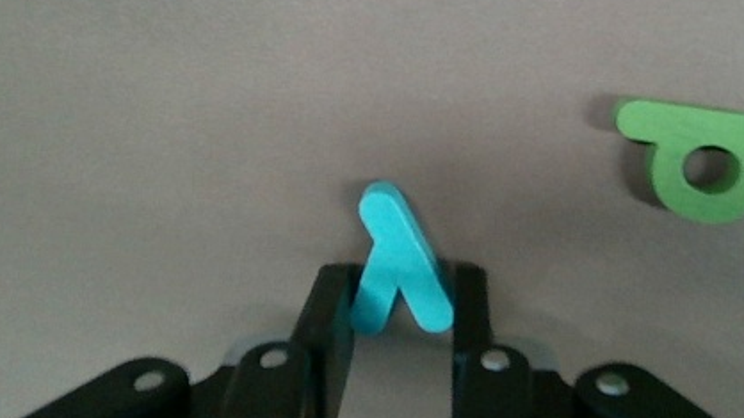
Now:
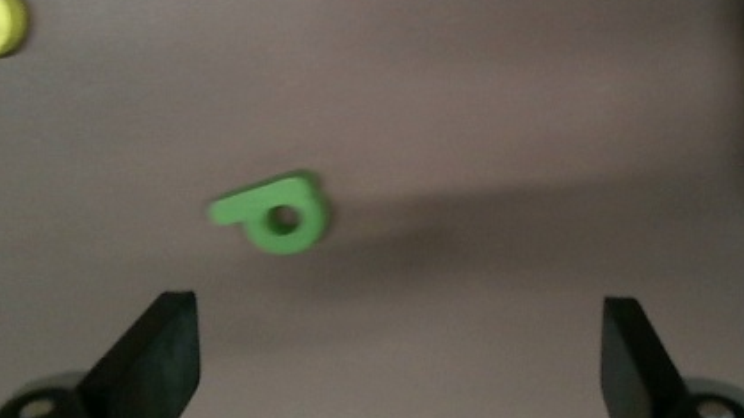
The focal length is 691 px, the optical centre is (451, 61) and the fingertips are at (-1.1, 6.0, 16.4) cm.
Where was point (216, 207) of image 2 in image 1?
[634, 107]
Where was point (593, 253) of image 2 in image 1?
out of view
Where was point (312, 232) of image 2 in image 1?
[742, 205]
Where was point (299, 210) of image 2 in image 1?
[737, 166]
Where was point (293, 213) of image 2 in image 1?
[724, 165]
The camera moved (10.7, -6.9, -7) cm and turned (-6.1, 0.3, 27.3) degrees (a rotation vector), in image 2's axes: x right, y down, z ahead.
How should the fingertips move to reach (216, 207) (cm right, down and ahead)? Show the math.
Match in image 1: (634, 107)
Lens distortion: small
Without the rotation = (634, 107) rotated by (6.1, -0.3, -27.3) degrees = (615, -52)
Parallax in x = 615 - 216 = 399 px
Pixels from centre = 615 - 451 = 164 px
Depth = (focal length * move right - pixels from centre * move ahead) / parallax = (691 * 10.7 - 164 * (-7)) / 399 = (7393.7 - (-1148)) / 399 = 8541.7 / 399 = 21.4 cm
Right of the camera = (x - centre x) * depth / focal length = (216 - 451) * 21.4 / 691 = -7.3 cm
Down from the camera = (y - centre y) * depth / focal length = (207 - 61) * 21.4 / 691 = 4.5 cm
Offset = (right, down, depth) - fingertips = (-7.3, 4.5, 21.4) - (-1.1, 6.0, 16.4) = (-6.2, -1.5, 5.0) cm
Between the fingers? no
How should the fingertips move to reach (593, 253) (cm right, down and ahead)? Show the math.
Match in image 1: out of view, so can't triangulate
Depth by eye: about 22.4 cm
Right of the camera = (x - centre x) * depth / focal length = (593 - 451) * 22.4 / 691 = 4.6 cm
Down from the camera = (y - centre y) * depth / focal length = (253 - 61) * 22.4 / 691 = 6.2 cm
Offset = (right, down, depth) - fingertips = (4.6, 6.2, 22.4) - (-1.1, 6.0, 16.4) = (5.7, 0.2, 6.0) cm
Between the fingers? no
